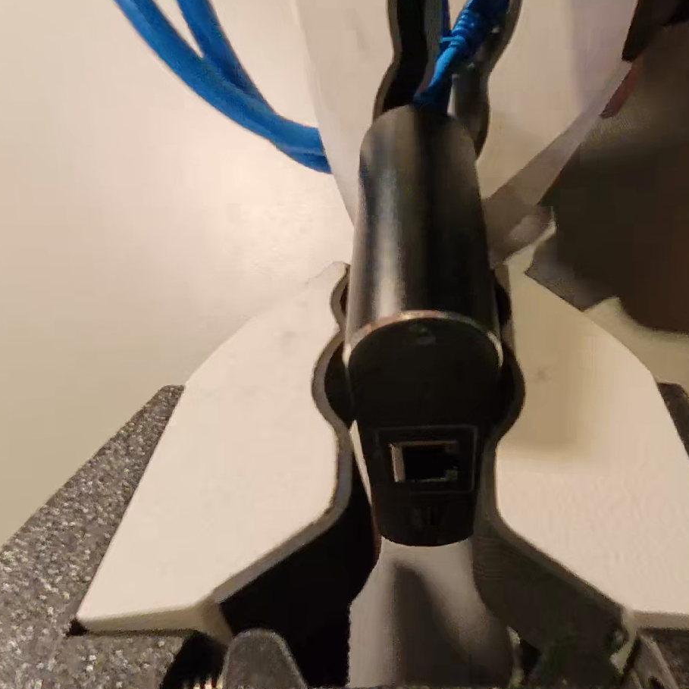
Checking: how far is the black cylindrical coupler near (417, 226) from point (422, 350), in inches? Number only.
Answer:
0.8
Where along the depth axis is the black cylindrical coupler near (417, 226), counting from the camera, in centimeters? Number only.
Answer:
8.8
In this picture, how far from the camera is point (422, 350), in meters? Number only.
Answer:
0.080
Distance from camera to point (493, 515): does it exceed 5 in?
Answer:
no
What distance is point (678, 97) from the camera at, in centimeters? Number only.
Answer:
16.5
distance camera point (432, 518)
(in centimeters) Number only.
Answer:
10.6
